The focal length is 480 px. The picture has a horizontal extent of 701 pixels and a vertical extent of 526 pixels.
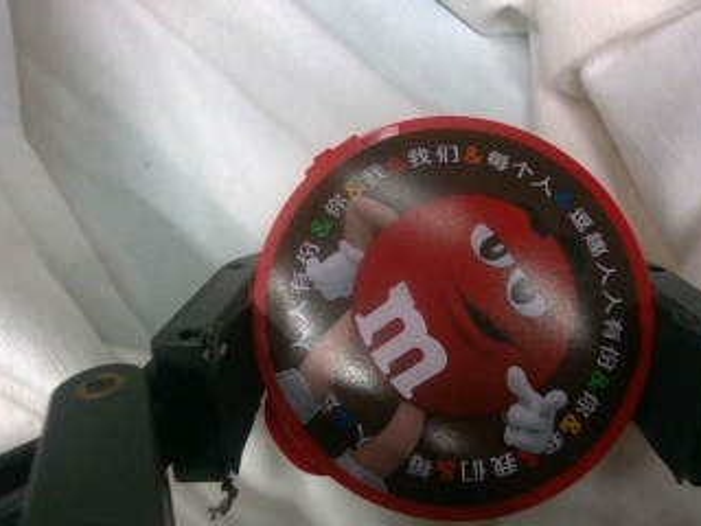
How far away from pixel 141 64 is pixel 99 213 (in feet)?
0.169

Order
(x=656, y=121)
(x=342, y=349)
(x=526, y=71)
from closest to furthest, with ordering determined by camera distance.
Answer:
(x=342, y=349) → (x=656, y=121) → (x=526, y=71)

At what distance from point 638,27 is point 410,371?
3.79 inches

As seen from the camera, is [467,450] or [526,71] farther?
[526,71]

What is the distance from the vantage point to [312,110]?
15.9cm

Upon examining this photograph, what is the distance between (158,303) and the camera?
0.153 meters

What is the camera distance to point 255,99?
0.525 feet

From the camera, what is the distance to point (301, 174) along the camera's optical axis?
0.510 ft

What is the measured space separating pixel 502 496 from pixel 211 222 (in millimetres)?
119

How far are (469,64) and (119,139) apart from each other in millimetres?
118

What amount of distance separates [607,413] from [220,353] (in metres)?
0.059

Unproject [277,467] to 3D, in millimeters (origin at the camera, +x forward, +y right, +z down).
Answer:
(116, -17, 49)

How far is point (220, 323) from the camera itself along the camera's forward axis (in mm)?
75

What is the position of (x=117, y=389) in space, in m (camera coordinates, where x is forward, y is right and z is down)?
(0.068, -0.032, 0.017)

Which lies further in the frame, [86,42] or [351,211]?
[86,42]

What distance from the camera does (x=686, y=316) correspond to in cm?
6.7

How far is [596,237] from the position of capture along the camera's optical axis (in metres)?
0.063

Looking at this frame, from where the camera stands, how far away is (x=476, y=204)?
0.209 feet

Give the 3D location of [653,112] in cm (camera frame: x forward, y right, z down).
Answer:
(10.1, 6.8, -3.4)

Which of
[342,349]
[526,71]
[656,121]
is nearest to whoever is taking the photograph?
[342,349]

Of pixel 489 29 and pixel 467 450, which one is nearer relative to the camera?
pixel 467 450

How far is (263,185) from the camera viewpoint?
0.156 m

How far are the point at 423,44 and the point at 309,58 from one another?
0.039 metres
